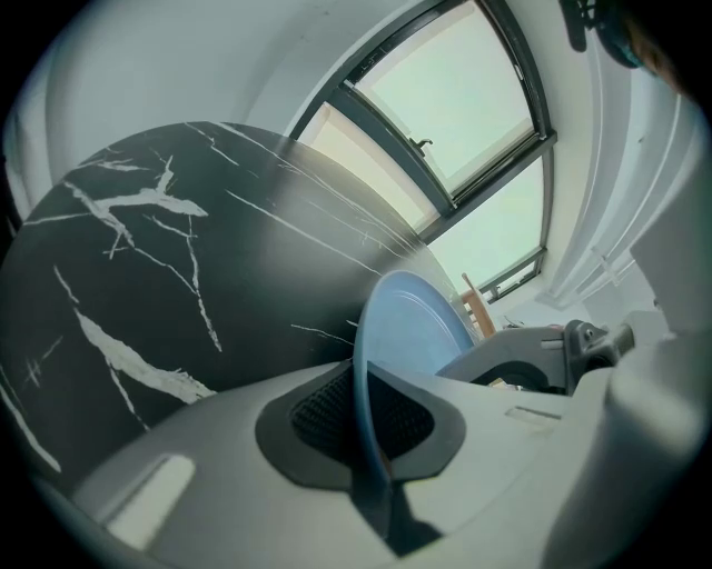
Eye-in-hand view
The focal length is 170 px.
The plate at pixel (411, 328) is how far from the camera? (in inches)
The distance between the lens and the plate at pixel (411, 328) is 6.8in.
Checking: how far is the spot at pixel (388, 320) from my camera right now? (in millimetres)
From the lens, the spot at pixel (388, 320) is about 153mm away.
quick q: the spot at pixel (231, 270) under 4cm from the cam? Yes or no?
no
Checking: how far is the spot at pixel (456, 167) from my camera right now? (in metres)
The z-distance from the camera to the spot at pixel (456, 167) is 0.738m.
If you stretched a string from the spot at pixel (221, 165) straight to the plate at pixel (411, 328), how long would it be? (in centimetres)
The plate at pixel (411, 328) lies at a distance from the spot at pixel (221, 165) of about 26.8cm.
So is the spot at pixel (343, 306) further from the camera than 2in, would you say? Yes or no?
yes
